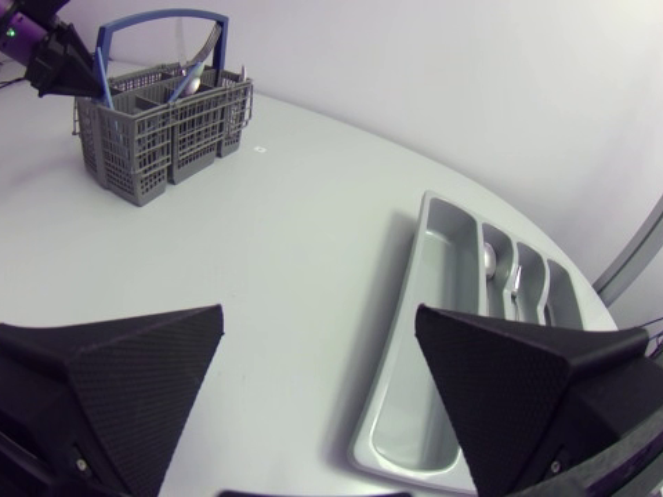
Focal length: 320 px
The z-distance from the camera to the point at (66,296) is 21 cm.
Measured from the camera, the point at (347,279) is 34 cm away.
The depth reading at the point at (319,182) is 47 cm.
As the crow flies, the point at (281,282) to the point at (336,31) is 58 cm.
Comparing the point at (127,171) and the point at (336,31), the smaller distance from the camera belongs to the point at (127,171).
